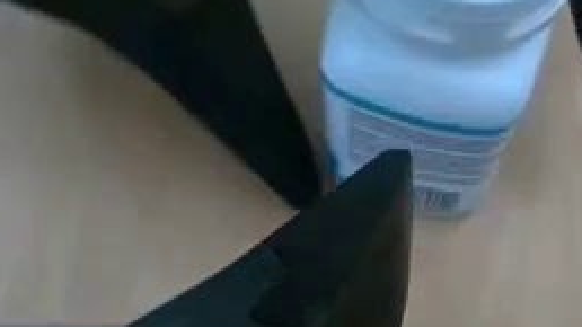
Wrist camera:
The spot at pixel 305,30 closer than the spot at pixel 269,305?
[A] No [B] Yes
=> A
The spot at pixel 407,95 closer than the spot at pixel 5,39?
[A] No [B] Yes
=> B
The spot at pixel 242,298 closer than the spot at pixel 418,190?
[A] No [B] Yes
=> B
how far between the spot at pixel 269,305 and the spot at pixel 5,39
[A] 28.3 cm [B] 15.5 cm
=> B
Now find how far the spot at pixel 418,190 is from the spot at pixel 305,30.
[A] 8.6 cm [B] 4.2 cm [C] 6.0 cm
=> C
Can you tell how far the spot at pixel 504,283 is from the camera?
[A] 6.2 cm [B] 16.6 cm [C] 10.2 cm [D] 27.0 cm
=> B
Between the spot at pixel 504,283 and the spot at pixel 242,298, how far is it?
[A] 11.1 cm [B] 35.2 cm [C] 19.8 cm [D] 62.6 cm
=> A
